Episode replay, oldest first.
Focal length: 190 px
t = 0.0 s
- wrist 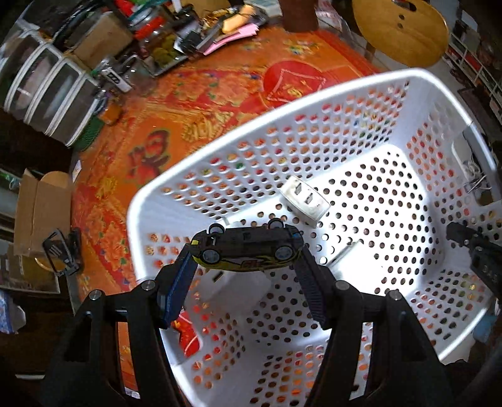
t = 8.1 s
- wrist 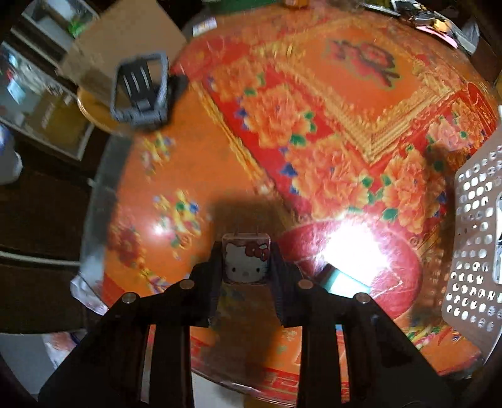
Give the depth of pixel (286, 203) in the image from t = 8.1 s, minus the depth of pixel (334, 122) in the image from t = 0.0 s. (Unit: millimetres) 58 millimeters
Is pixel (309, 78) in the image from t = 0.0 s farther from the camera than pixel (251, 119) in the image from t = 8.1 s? yes
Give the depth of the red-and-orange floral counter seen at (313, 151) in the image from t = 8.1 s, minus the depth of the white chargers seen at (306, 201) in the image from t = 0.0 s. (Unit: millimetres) 35 millimeters
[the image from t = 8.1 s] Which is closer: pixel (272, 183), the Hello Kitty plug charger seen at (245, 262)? the Hello Kitty plug charger seen at (245, 262)
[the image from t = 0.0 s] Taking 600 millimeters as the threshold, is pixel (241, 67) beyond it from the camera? no
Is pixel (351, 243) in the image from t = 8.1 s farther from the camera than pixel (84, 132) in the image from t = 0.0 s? no
